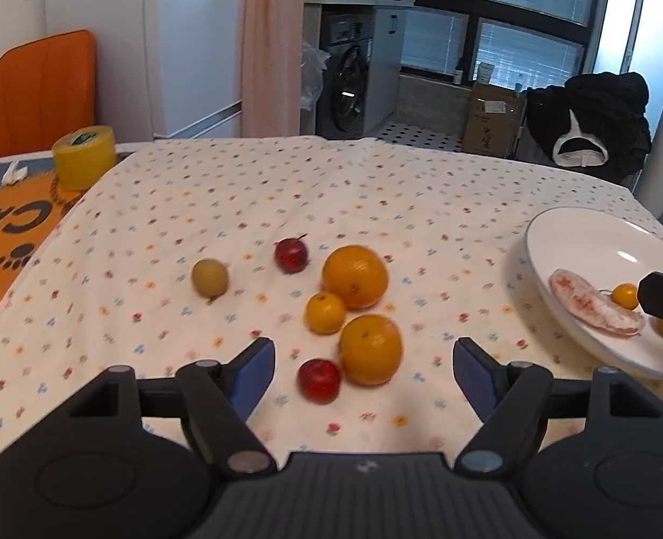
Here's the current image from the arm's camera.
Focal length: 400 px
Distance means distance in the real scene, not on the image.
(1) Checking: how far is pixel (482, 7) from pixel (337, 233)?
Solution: 263.6 cm.
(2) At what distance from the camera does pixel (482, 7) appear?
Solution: 209.5 cm.
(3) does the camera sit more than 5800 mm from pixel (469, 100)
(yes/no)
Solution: No.
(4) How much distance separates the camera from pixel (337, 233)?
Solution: 34.0 cm.
